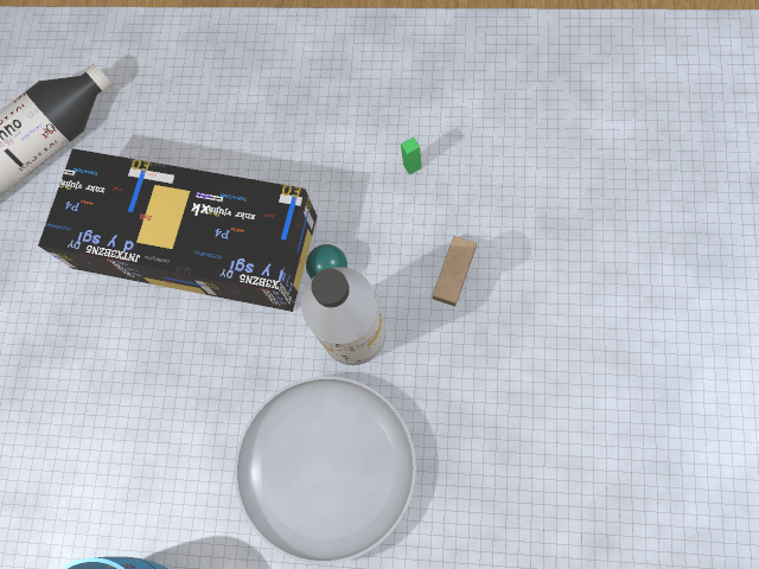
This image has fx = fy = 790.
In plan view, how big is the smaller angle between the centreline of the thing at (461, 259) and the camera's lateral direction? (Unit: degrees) 70°
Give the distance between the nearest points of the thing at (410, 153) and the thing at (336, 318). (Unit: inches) 5.9 inches
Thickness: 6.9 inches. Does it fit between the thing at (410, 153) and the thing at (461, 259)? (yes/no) no
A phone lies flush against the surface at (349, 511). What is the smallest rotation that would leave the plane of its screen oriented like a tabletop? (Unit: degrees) 0°
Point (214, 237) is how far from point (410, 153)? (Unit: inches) 8.5 inches
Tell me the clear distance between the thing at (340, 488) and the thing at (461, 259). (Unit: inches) 4.4 inches
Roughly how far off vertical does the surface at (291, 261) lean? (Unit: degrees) 1°
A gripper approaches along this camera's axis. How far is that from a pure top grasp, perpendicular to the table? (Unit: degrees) 18°
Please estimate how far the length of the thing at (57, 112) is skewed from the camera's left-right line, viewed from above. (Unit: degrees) 41°
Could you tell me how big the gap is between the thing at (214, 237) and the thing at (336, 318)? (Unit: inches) 1.4 inches
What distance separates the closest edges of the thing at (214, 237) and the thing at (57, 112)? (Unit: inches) 1.8 inches
